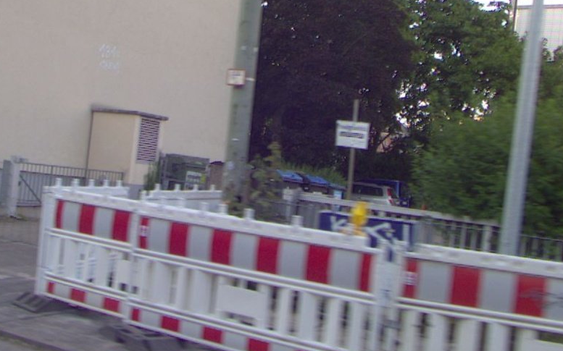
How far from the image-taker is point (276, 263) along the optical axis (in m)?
5.18

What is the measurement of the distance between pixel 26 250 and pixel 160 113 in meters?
12.2

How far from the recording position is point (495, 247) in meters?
9.09

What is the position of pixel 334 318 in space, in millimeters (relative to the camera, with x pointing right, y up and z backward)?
(543, -1474, -7723)

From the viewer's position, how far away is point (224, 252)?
5355 mm

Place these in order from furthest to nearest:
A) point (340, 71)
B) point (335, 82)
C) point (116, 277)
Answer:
point (335, 82)
point (340, 71)
point (116, 277)

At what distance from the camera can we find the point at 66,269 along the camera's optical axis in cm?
681

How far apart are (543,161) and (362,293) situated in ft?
16.3

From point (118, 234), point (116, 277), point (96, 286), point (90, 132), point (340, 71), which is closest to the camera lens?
point (118, 234)

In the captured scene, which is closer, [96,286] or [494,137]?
[96,286]

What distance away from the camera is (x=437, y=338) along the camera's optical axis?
25.8ft

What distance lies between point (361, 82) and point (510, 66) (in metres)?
12.1

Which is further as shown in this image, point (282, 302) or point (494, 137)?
point (494, 137)

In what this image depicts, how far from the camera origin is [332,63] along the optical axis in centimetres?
2566

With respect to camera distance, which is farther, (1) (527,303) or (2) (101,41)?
(2) (101,41)

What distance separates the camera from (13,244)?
10380mm

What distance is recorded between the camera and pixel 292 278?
512 centimetres

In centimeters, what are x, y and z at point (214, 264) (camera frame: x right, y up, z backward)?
(-52, -66, -541)

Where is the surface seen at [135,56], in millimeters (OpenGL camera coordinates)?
(-4271, 3336, -20520)

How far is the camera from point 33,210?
15.5 metres

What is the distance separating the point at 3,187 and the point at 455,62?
27.7 m

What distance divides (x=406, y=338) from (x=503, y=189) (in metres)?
2.36

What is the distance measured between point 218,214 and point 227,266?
420cm
